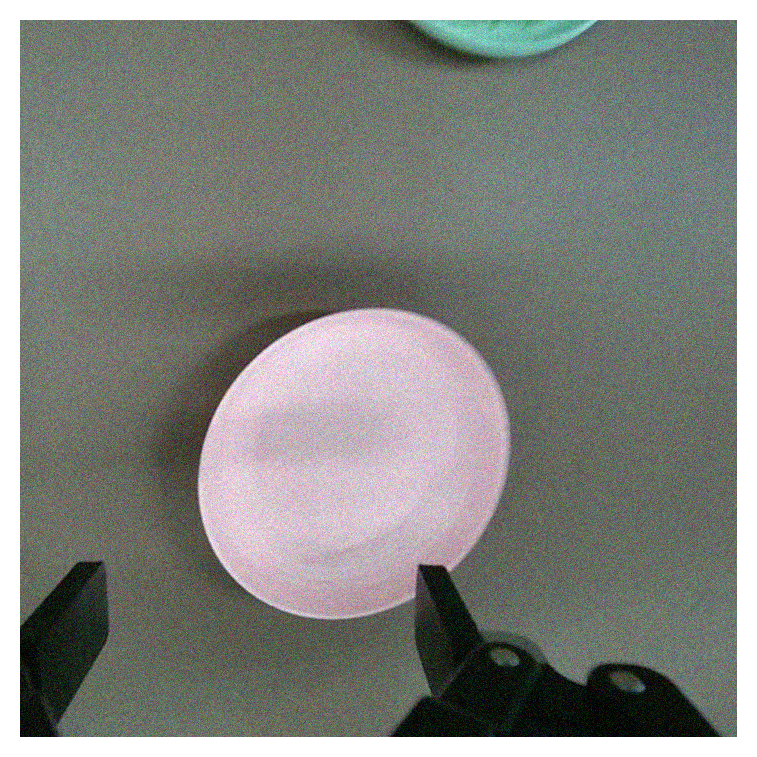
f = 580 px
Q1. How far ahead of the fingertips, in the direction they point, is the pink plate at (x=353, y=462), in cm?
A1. 20.8

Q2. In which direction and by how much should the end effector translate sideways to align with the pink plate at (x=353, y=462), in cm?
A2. right by 4.7

